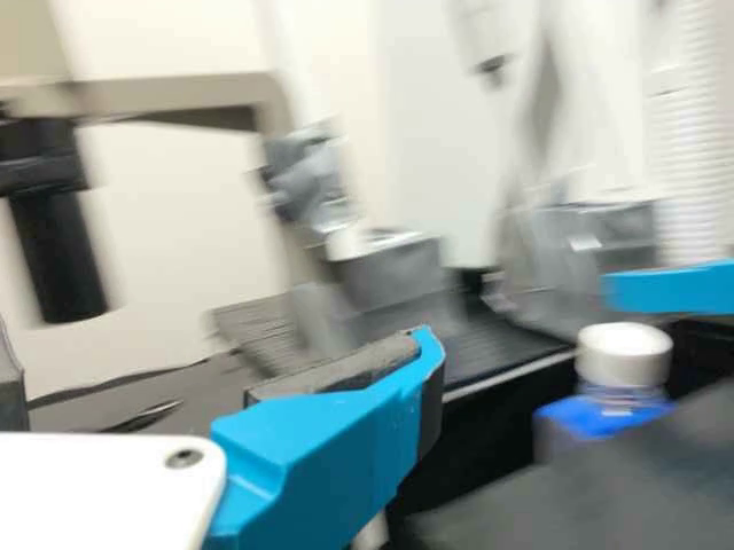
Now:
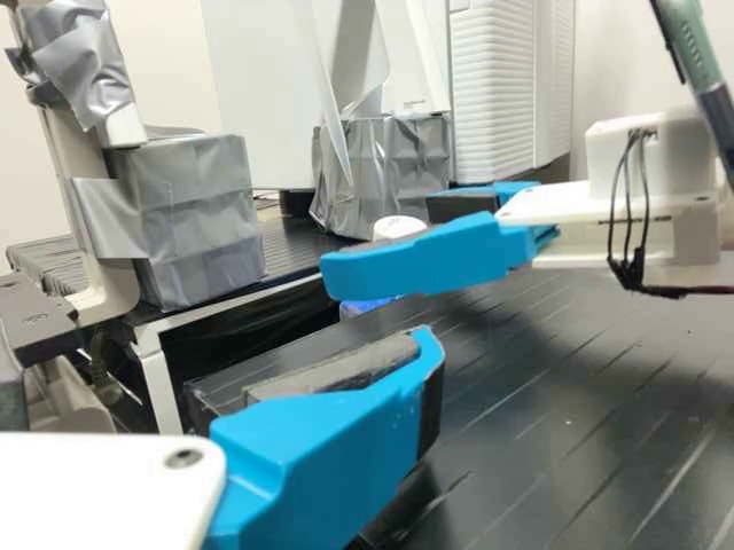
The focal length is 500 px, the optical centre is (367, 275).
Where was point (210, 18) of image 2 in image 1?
[390, 110]
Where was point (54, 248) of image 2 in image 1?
[243, 317]
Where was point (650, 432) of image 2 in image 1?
out of view
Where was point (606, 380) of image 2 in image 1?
out of view
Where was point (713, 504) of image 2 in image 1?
out of view
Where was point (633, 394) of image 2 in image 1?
out of view
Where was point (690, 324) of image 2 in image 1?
out of view
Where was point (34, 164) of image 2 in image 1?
[228, 238]
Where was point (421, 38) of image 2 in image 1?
[623, 124]
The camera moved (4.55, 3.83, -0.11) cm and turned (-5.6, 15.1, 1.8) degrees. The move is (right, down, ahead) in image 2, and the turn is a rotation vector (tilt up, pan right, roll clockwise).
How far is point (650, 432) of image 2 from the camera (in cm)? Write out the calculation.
Match in image 1: out of view, so can't triangulate
Estimated depth ≈ 17.8 cm
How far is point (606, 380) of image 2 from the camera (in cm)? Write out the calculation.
Match in image 1: out of view, so can't triangulate
Estimated depth ≈ 21.2 cm
